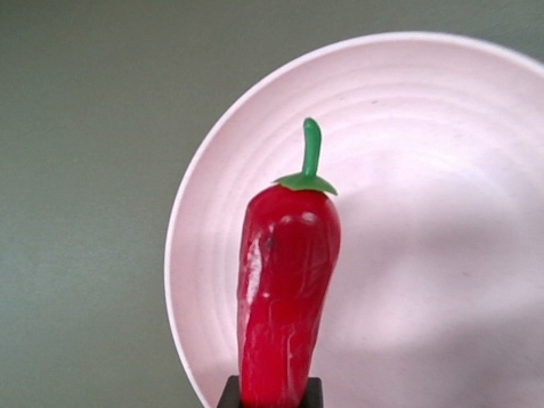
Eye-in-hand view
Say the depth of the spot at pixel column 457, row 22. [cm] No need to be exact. Estimated at 18 centimetres.
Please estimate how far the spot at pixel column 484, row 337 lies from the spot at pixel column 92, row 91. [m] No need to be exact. Just about 0.23 metres.
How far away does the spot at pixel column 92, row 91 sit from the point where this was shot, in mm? About 251 millimetres from the camera.
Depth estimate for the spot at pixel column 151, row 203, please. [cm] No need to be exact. About 24 centimetres from the camera.
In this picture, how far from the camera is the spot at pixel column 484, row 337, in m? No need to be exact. The spot at pixel column 484, row 337 sits about 0.17 metres away.
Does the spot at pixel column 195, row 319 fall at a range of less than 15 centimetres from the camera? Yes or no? no
